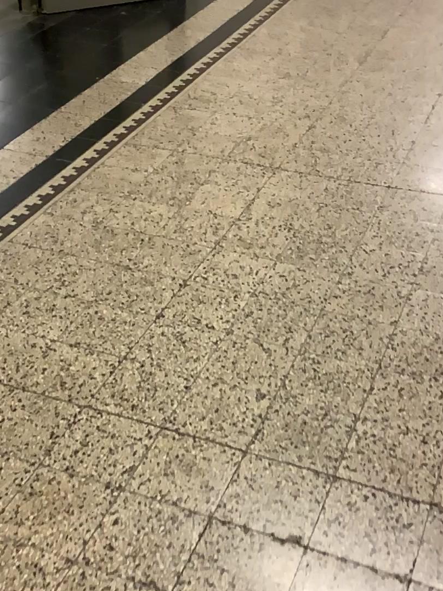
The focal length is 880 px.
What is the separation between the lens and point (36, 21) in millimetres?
4739

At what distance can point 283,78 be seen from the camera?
12.9ft

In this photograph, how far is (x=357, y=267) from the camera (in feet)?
8.45

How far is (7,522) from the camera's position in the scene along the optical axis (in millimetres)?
1742

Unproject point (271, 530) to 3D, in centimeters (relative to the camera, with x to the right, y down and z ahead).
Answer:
(10, 47, 173)

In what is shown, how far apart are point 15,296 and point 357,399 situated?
1005 millimetres

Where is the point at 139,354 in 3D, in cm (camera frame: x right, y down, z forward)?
(-21, 15, 222)

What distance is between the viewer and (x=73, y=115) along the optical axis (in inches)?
140

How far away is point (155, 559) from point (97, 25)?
3620mm

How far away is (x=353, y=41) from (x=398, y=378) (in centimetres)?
269

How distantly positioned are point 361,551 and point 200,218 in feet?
4.62

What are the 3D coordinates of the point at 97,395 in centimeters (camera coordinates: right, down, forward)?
(-30, 24, 208)

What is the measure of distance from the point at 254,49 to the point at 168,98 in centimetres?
77

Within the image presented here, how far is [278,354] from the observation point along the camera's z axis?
87.6 inches

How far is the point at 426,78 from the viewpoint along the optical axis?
3.93 meters

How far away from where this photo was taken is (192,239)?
272cm

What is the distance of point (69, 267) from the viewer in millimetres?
2579
